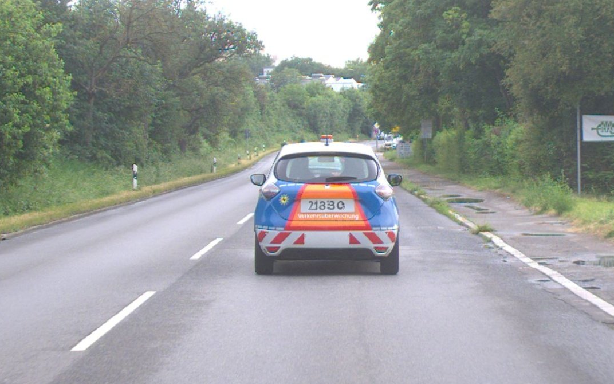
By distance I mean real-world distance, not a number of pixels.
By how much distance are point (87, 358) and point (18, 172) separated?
118 ft

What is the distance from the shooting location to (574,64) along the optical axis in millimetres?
50732

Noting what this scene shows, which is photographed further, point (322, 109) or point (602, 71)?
point (602, 71)

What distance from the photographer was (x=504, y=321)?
55.4 ft

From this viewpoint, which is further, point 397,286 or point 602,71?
point 602,71

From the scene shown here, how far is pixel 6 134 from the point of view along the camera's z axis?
48.1 m

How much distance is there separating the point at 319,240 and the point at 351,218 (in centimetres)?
48

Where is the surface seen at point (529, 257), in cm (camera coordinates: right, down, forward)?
(300, 87, 2640)

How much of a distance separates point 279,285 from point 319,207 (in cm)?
110

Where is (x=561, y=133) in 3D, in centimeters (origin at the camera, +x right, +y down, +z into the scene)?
(710, -161, 5451)

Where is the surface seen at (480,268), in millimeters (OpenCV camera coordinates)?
(2126, 932, 24027)

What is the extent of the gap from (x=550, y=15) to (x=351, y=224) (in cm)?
3371

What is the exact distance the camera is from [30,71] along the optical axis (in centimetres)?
4800

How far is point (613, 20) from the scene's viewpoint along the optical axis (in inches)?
1997

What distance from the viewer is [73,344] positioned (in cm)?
1484

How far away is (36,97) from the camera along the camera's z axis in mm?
48126

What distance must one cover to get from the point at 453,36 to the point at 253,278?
57022mm

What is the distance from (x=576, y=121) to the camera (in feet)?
182

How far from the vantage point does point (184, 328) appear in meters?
15.9

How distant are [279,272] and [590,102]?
30750mm
